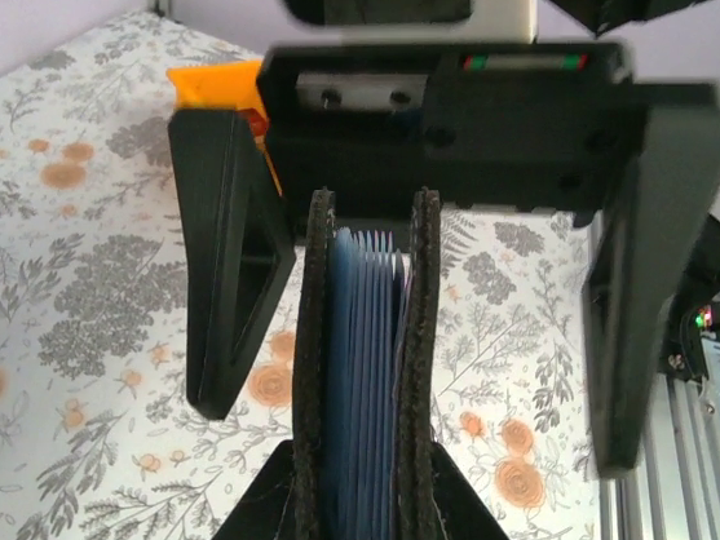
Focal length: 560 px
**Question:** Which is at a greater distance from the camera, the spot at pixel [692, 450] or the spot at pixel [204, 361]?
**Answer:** The spot at pixel [692, 450].

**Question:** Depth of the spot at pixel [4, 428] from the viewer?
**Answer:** Around 363 mm.

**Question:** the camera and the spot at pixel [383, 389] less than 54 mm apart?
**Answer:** No.

